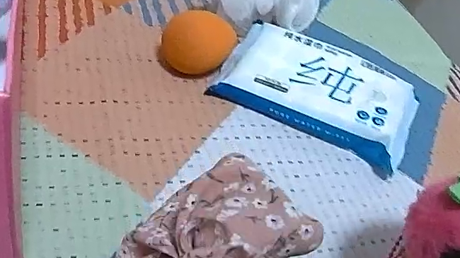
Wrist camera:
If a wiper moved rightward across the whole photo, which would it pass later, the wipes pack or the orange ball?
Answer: The wipes pack
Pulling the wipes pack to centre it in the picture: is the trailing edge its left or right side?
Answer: Right
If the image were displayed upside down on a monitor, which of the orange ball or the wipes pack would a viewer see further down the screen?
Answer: The orange ball
